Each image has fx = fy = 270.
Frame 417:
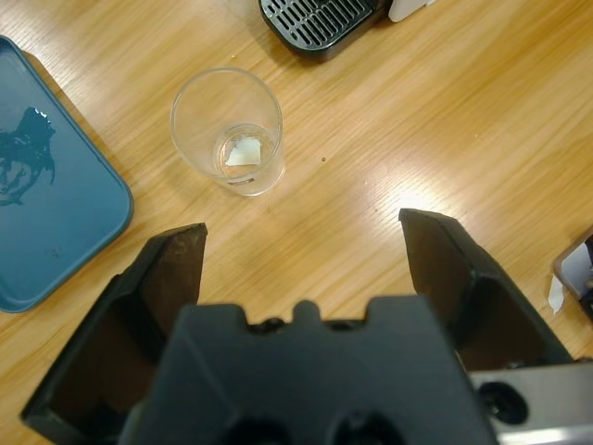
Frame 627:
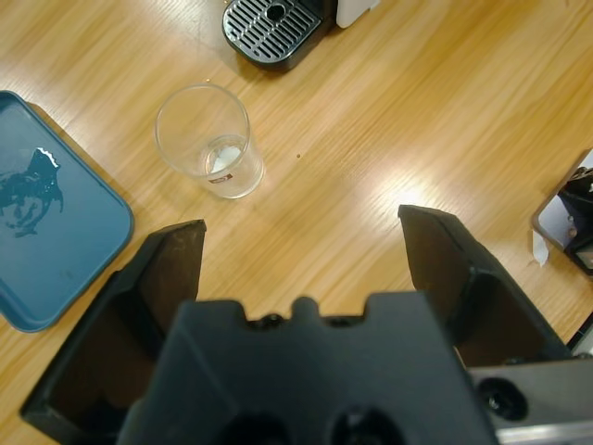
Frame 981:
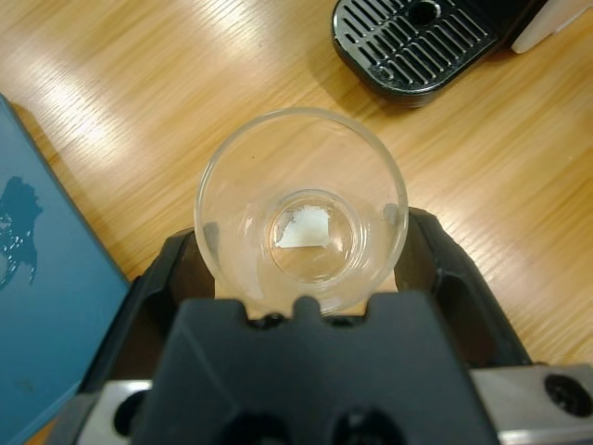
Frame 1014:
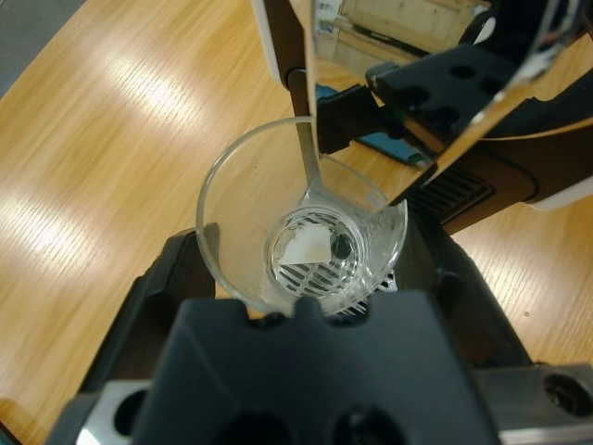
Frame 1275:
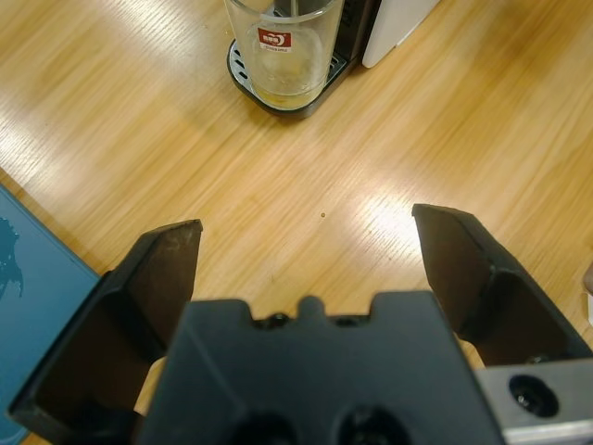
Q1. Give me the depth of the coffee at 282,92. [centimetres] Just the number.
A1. 19.9

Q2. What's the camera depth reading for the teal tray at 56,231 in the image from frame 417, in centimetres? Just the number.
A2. 25.3

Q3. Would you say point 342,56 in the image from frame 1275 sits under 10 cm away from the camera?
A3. no

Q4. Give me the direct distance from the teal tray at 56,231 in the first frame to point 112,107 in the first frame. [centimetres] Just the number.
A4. 12.7

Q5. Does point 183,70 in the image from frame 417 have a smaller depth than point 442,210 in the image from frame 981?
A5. no

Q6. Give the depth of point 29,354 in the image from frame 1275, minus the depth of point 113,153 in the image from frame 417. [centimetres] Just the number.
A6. -4.3

